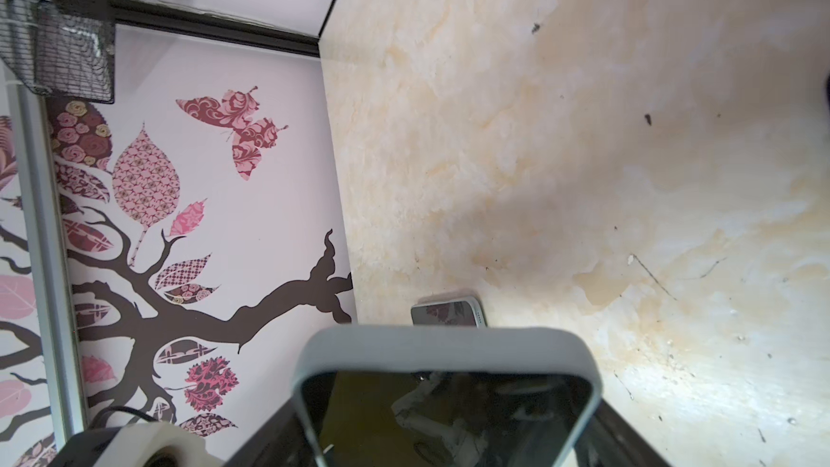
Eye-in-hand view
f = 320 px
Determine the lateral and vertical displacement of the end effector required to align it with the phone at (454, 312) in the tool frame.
Right by 9 mm; down by 160 mm.

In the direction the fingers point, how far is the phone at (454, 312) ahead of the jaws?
225 mm.

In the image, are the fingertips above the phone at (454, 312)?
No.

